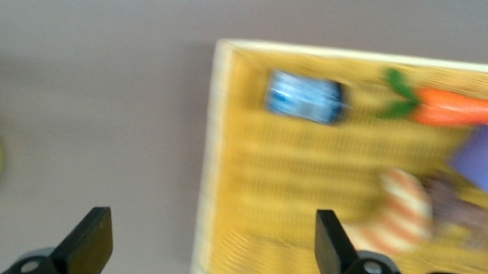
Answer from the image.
1. Is the brown basket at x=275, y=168 less than 100 mm from where the fingers end? Format: JSON
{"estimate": false}
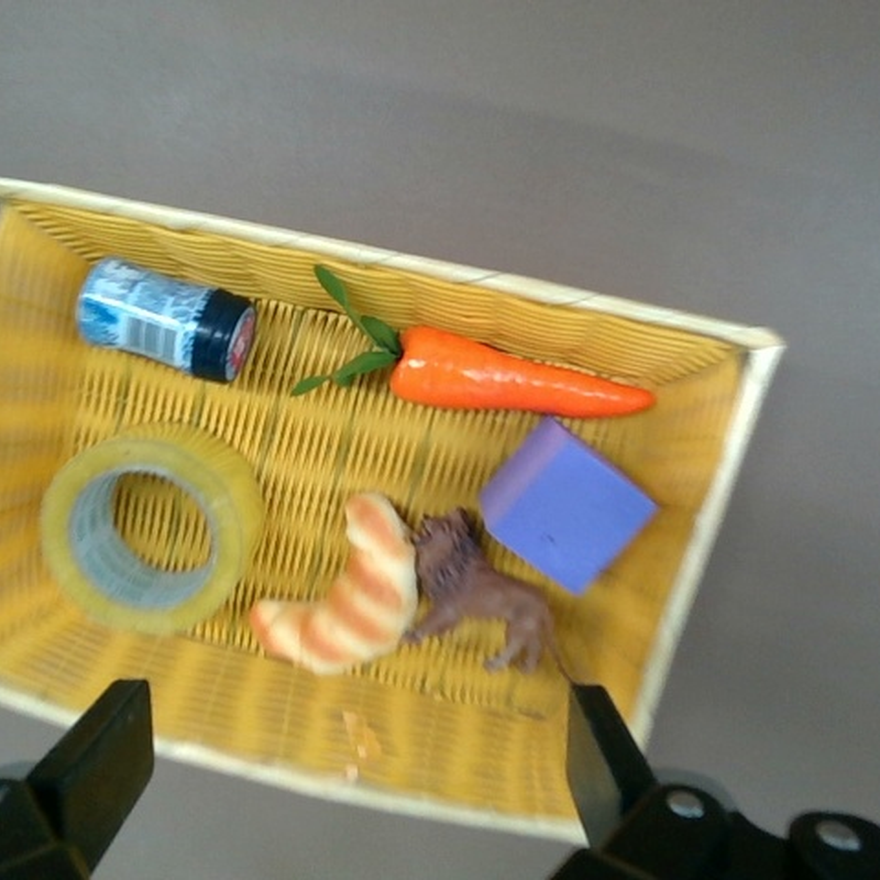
2. Is the brown basket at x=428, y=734 less than 140 mm from where the fingers end? Format: JSON
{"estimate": false}
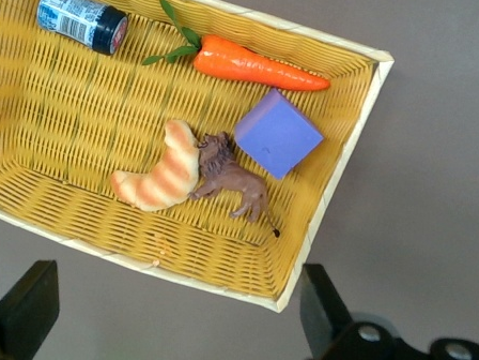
3. Is the brown basket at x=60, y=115 less than 200 mm from where the fingers end? Format: JSON
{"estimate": false}
